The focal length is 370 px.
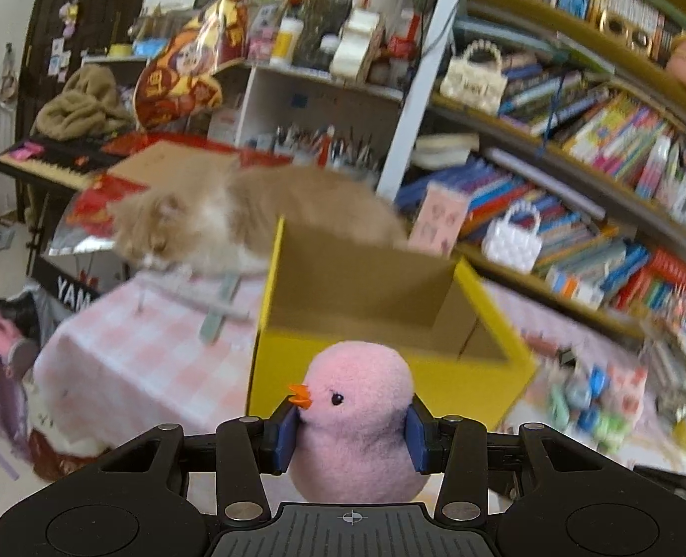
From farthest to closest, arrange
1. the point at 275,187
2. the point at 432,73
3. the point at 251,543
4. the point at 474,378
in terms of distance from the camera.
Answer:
the point at 432,73 > the point at 275,187 > the point at 474,378 > the point at 251,543

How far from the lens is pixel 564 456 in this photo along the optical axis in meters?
0.074

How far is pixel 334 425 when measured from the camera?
11.8 cm

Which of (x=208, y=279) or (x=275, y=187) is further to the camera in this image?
(x=275, y=187)

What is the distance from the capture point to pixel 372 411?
0.384 feet

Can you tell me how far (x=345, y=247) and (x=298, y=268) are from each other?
62mm

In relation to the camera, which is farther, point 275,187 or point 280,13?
point 280,13

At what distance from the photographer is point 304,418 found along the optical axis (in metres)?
0.122

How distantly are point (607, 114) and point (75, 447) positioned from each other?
1.455 m

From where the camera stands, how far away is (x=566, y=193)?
2.279 ft

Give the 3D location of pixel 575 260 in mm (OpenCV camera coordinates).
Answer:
(543, -54, 749)

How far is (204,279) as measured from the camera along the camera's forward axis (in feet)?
1.553

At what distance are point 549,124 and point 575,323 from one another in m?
0.454

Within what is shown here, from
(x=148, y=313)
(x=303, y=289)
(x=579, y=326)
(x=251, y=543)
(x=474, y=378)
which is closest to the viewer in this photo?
(x=251, y=543)

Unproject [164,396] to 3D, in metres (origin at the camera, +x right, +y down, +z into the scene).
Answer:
(-0.164, 0.104, 0.299)

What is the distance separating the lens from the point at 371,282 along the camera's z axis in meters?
0.470

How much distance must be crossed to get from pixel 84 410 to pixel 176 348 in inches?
7.62

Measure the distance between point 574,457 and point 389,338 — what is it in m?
0.408

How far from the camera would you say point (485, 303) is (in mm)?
388

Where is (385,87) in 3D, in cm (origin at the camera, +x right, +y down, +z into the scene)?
(9.4, -44.0, 76.6)

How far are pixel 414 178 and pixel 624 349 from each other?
0.652 metres

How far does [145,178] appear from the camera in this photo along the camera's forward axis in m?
0.664

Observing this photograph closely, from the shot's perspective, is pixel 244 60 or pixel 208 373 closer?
pixel 208 373
